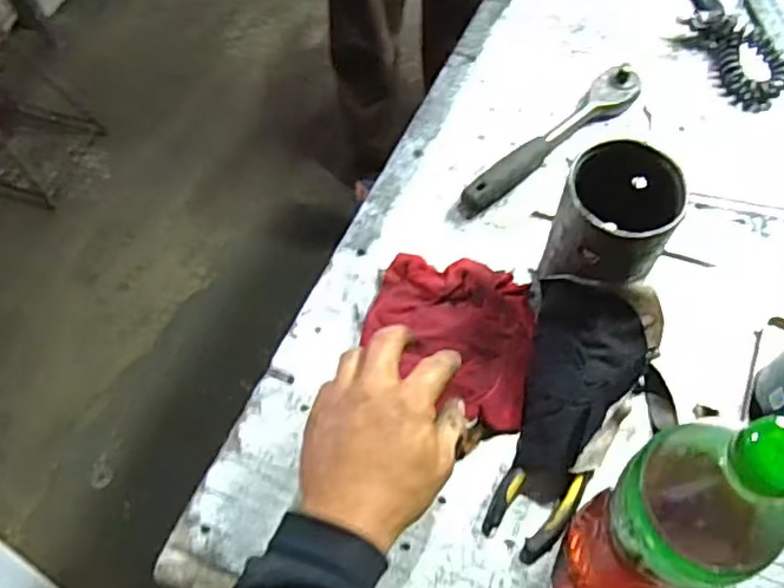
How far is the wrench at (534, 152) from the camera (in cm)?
65.7
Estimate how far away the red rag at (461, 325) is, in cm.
55.3
